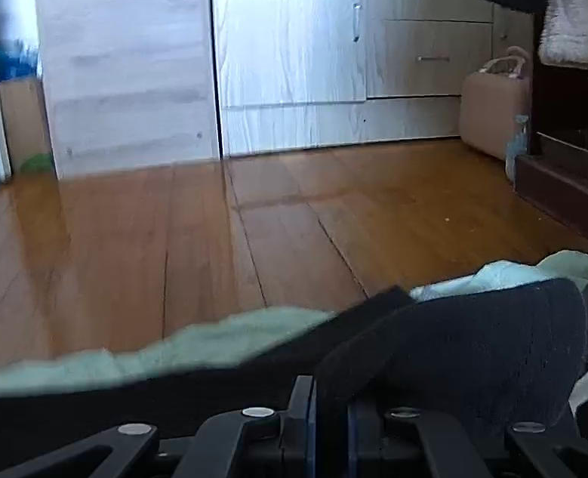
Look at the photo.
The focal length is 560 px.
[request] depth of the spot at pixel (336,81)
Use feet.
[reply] 4.8 feet
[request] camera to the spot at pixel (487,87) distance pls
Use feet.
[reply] 4.4 feet
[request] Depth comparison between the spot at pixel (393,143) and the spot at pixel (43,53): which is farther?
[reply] the spot at pixel (393,143)
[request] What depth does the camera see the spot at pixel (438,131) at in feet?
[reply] 5.1 feet
